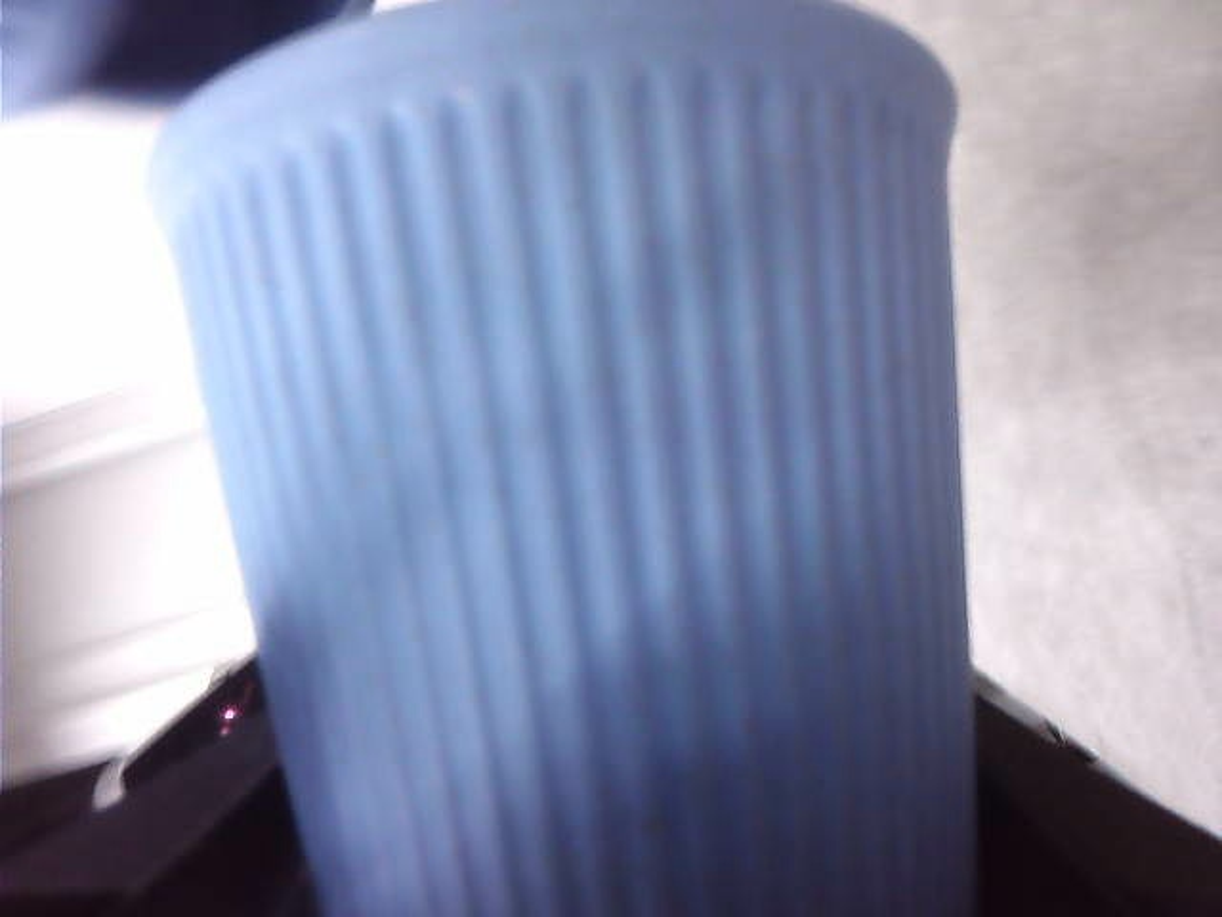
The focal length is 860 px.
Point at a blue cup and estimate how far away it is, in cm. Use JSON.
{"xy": [566, 287], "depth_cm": 5.8}
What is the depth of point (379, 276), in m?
0.058
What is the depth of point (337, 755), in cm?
6.8
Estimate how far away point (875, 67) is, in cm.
6.3
